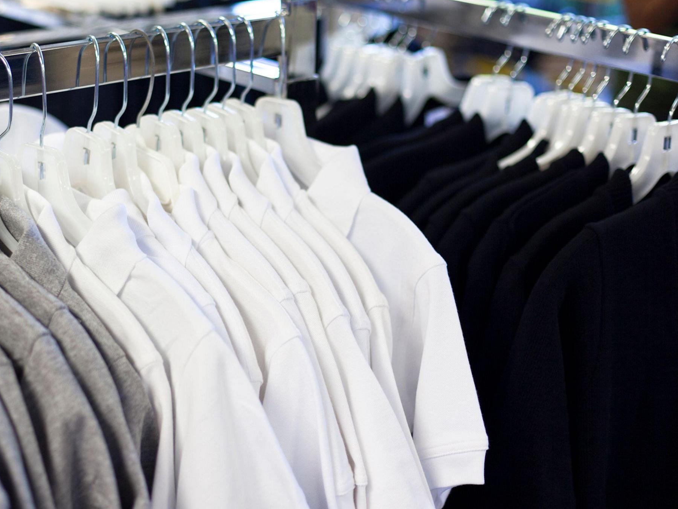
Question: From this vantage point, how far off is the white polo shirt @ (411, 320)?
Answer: 123.9 cm

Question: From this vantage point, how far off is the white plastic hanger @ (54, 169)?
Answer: 113.7 cm

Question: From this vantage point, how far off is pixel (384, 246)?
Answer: 124.8 cm

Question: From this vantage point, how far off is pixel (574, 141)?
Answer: 149.9 cm

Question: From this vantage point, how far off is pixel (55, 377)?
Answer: 97.3 cm

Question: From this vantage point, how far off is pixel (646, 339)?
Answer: 131.2 cm

